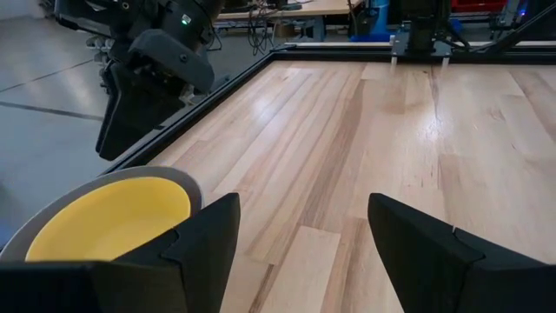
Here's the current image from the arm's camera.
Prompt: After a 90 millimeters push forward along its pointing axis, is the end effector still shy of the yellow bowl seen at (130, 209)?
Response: Yep.

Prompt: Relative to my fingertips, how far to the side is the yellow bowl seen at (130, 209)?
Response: 16.2 centimeters to the left.

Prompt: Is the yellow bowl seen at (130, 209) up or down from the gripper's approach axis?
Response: Down.

